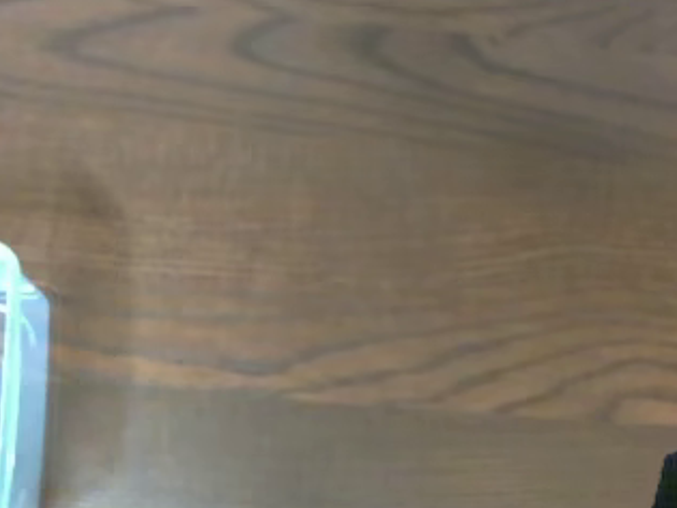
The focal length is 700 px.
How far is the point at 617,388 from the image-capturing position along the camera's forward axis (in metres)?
0.488

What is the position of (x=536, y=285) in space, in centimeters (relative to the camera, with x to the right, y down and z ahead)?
(14.0, 2.2, 50.2)

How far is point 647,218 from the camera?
523mm

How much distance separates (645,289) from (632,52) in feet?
0.629

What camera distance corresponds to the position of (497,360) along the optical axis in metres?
0.485

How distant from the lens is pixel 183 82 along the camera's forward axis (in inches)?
20.40

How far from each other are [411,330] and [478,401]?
6.5cm

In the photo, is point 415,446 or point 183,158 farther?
point 183,158

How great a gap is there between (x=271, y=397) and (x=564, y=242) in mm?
237

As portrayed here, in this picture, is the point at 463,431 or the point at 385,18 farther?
the point at 385,18

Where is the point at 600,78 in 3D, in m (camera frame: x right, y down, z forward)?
(0.204, -0.137, 0.550)

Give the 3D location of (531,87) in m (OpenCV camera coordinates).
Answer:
(0.149, -0.129, 0.543)

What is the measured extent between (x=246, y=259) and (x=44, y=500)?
0.203 m

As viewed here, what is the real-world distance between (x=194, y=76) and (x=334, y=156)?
0.399 ft

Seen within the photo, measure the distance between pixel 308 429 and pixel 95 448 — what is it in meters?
0.139

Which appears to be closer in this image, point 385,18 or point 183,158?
point 183,158

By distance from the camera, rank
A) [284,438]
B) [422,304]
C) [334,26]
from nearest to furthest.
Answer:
[284,438] < [422,304] < [334,26]

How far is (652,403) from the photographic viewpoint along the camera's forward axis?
0.487 m

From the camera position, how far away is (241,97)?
0.519 m

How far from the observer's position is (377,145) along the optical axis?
51.9 centimetres

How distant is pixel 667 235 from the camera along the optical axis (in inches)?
20.50

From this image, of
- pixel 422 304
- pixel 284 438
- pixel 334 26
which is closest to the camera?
pixel 284 438

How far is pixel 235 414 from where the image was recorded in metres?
0.460
